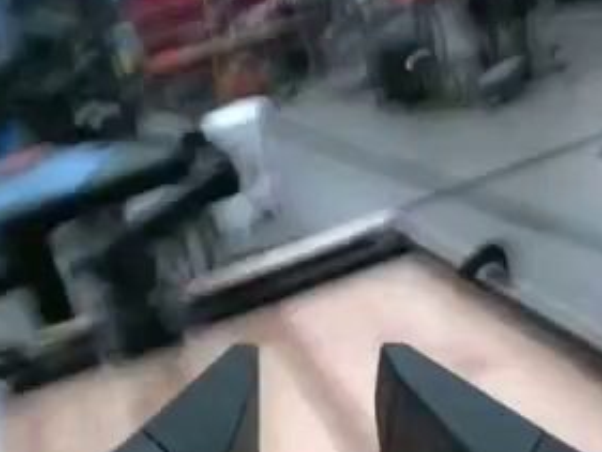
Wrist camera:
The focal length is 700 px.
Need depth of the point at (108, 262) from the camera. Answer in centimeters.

The point at (108, 262) sits about 84.6 cm away.

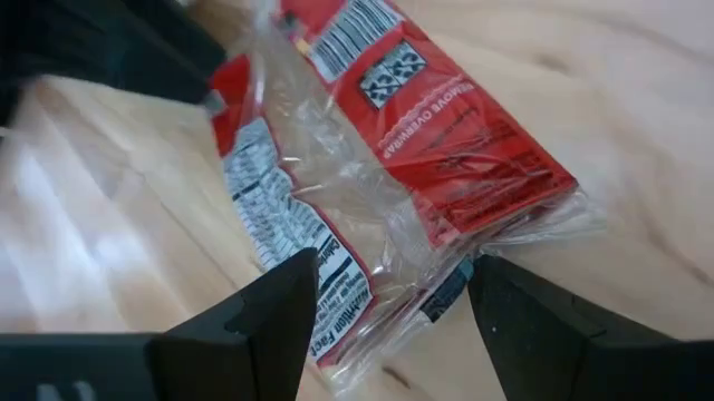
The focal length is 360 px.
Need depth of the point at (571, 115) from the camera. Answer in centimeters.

The point at (571, 115) sits about 11.4 cm away.

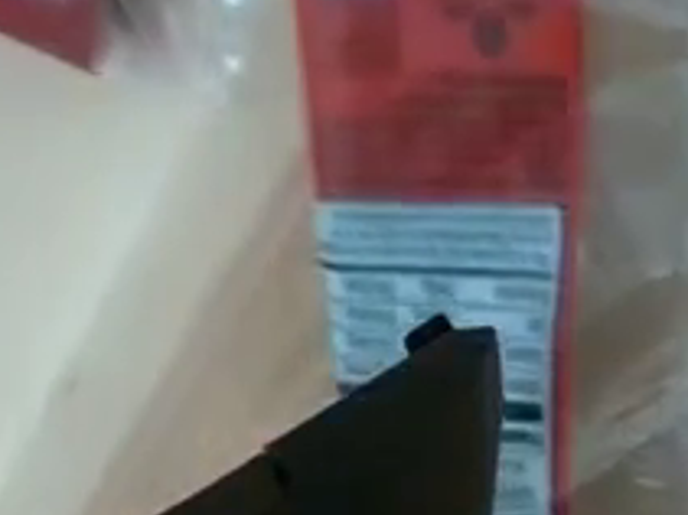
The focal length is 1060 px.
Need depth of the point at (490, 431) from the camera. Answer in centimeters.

The point at (490, 431) sits about 9.9 cm away.

